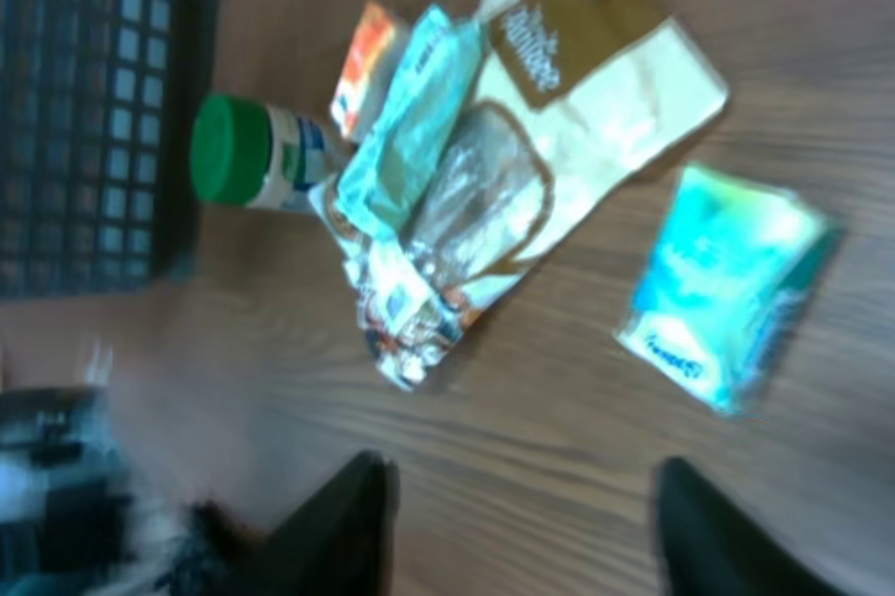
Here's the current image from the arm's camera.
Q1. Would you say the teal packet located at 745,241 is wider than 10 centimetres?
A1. No

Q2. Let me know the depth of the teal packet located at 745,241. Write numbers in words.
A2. Nineteen centimetres

